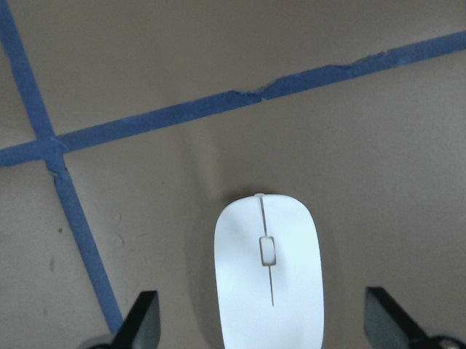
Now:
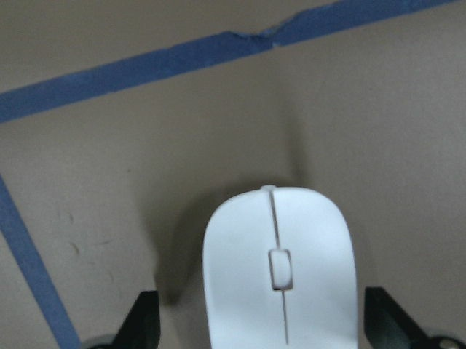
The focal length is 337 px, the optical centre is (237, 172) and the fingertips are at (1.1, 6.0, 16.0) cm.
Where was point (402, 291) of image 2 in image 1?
[359, 272]
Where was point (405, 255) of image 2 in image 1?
[359, 245]
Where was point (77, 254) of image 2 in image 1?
[122, 244]
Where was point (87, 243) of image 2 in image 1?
[130, 235]
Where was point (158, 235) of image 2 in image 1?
[181, 229]
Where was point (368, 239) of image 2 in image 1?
[332, 232]
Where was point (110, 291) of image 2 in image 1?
[144, 272]
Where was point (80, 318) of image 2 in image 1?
[121, 293]
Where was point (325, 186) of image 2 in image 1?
[300, 194]
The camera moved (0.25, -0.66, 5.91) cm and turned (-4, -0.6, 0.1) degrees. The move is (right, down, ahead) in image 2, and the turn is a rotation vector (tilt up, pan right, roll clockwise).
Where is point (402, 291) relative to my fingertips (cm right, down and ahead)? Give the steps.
In image 1: (359, 272)
Lens distortion: small
Corrected for the turn = (359, 272) rotated by (4, 0.6, -0.1) degrees = (361, 247)
Shift in y = 247 - 291 = -44 px
Pixels from centre = 247 - 172 = 75 px
Depth = (focal length · move down - pixels from centre · move ahead) / shift = (337 · (-0.66) - 75 · 5.91) / (-44) = (-222.42 - 443.25) / (-44) = -665.67 / (-44) = 15.1 cm
Right of the camera = (x - centre x) · depth / focal length = (402 - 237) · 15.1 / 337 = 7.4 cm
Down from the camera = (y - centre y) · depth / focal length = (291 - 172) · 15.1 / 337 = 5.3 cm
Offset = (right, down, depth) - fingertips = (7.4, 5.3, 15.1) - (1.1, 6.0, 16.0) = (6.3, -0.7, -0.9) cm
Would closing now pinch that exact spot? no
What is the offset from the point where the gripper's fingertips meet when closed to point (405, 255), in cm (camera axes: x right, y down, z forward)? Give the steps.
In image 1: (359, 245)
Lens distortion: small
Corrected for the turn = (359, 245) rotated by (4, 0.6, -0.1) degrees = (362, 221)
Shift in x = 362 - 405 = -43 px
Pixels from centre = 362 - 237 = 125 px
Depth = (focal length · move right - pixels from centre · move ahead) / shift = (337 · 0.25 - 125 · 5.91) / (-43) = (84.25 - 738.75) / (-43) = -654.5 / (-43) = 15.2 cm
Right of the camera = (x - centre x) · depth / focal length = (405 - 237) · 15.2 / 337 = 7.6 cm
Down from the camera = (y - centre y) · depth / focal length = (255 - 172) · 15.2 / 337 = 3.7 cm
Offset = (right, down, depth) - fingertips = (7.6, 3.7, 15.2) - (1.1, 6.0, 16.0) = (6.5, -2.3, -0.8) cm
Would closing now pinch that exact spot? no
